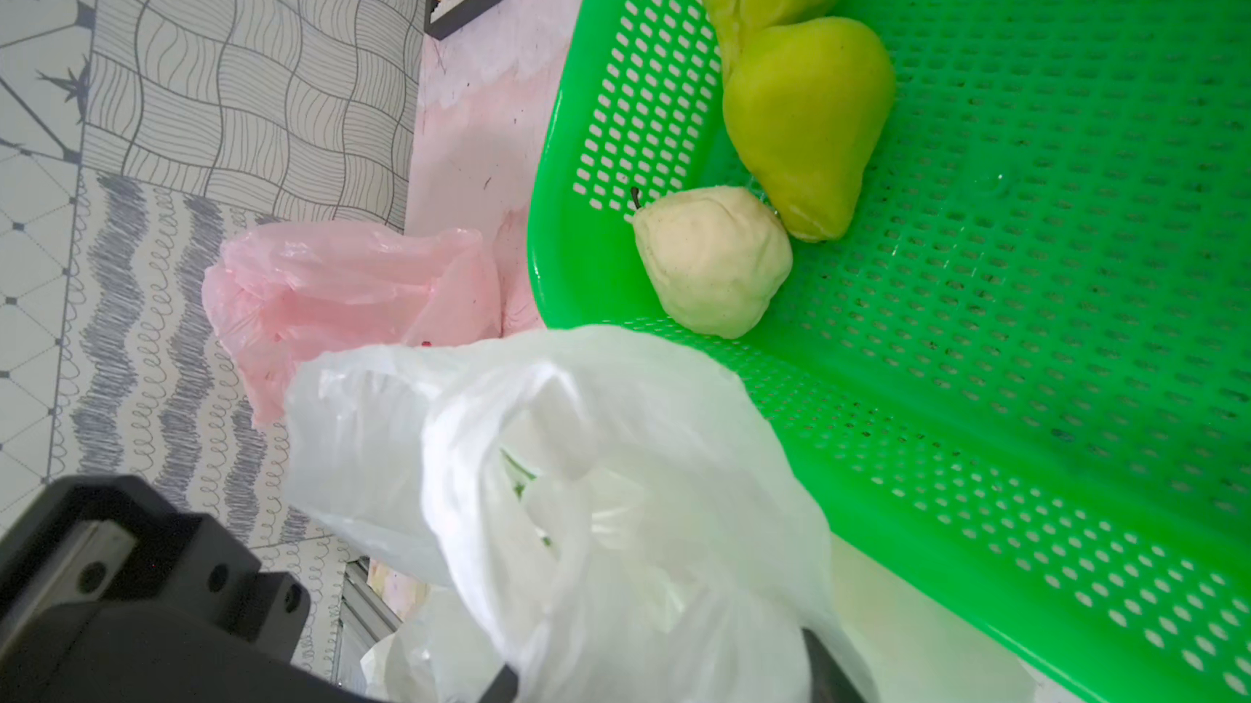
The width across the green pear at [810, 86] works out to 7.1 centimetres.
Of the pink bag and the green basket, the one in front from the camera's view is the green basket.
